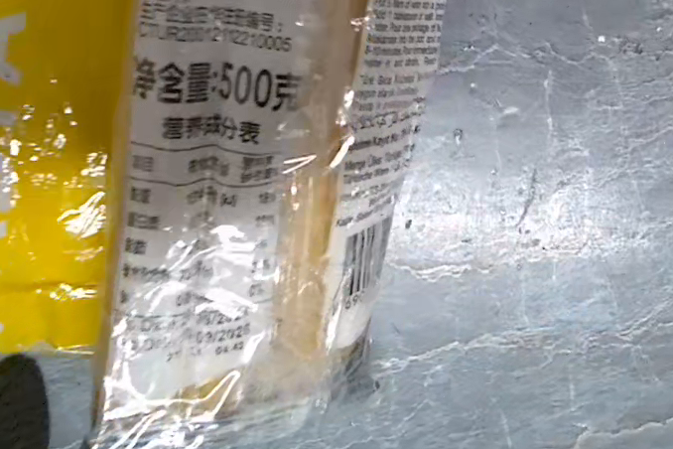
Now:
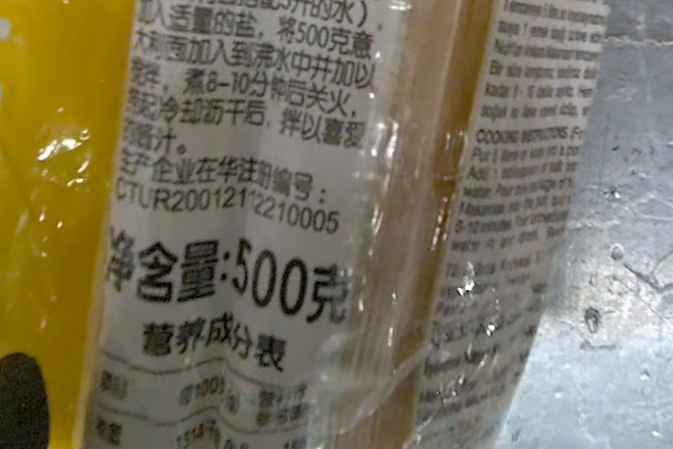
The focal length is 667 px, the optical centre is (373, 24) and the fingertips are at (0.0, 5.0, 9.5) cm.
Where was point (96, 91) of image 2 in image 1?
out of view
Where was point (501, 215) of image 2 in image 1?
[394, 44]
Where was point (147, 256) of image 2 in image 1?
[164, 72]
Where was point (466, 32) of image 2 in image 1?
out of view
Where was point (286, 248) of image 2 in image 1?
[257, 63]
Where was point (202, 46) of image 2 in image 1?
out of view
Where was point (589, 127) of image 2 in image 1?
out of view
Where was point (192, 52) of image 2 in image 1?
out of view
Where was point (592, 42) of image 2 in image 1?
out of view
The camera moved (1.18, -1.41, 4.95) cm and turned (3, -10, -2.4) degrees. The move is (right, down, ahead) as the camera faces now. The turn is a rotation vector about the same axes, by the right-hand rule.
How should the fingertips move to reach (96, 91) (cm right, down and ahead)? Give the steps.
Match in image 1: out of view, so can't triangulate
Depth by eye ≈ 10.8 cm
Right of the camera = (x − centre x) × depth ÷ focal length = (96 − 373) × 10.8 ÷ 667 = -4.5 cm
Down from the camera = (y − centre y) × depth ÷ focal length = (91 − 24) × 10.8 ÷ 667 = 1.1 cm
From the fingertips = (right, down, depth) − fingertips = (-4.5, 1.1, 10.8) − (0.0, 5.0, 9.5) = (-4.5, -3.9, 1.3) cm
Would the fingertips close on that exact spot? no
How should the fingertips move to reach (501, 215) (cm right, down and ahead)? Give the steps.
Match in image 1: (394, 44)
Lens distortion: small, but non-square pixels can throw off triangulation
Depth by eye ≈ 10.3 cm
Right of the camera ≈ 2.0 cm
Down from the camera ≈ 2.8 cm
From the fingertips = (right, down, depth) − fingertips = (2.0, 2.8, 10.3) − (0.0, 5.0, 9.5) = (2.0, -2.2, 0.8) cm
Would the fingertips close on that exact spot? no
